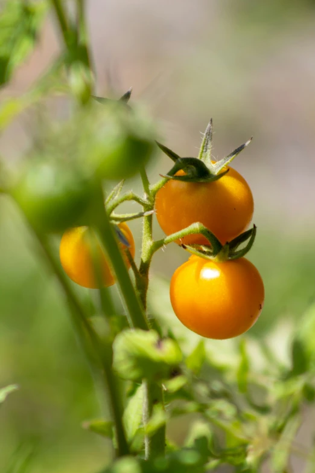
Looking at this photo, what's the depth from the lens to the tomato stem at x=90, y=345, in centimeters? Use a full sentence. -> In camera coordinates, the tomato stem at x=90, y=345 has a depth of 20.1 centimeters.
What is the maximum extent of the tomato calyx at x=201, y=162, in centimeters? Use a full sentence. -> Measured along its longest side, the tomato calyx at x=201, y=162 is about 2.8 centimeters.
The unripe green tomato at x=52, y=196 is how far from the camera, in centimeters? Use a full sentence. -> The camera sees the unripe green tomato at x=52, y=196 at a depth of 17.7 centimeters.
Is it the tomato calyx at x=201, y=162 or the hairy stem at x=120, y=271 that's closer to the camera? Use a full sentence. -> Looking at the tomato calyx at x=201, y=162 and the hairy stem at x=120, y=271, the camera sits closer to the hairy stem.
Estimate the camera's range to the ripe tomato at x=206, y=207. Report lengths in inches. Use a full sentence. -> Looking through the camera, the ripe tomato at x=206, y=207 is about 9.8 inches away.
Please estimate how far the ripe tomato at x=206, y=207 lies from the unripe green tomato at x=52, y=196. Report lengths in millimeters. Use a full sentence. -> The ripe tomato at x=206, y=207 and the unripe green tomato at x=52, y=196 are 81 millimeters apart.
